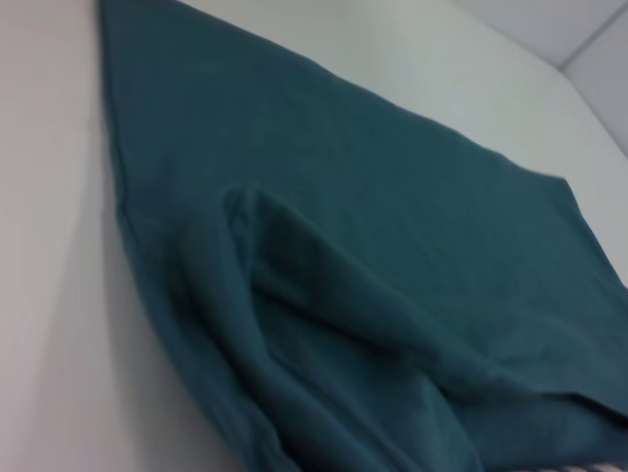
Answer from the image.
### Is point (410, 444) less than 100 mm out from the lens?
no

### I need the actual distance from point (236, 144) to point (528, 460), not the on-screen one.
~252 mm

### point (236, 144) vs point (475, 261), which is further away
point (475, 261)

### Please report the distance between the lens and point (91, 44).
~367 mm

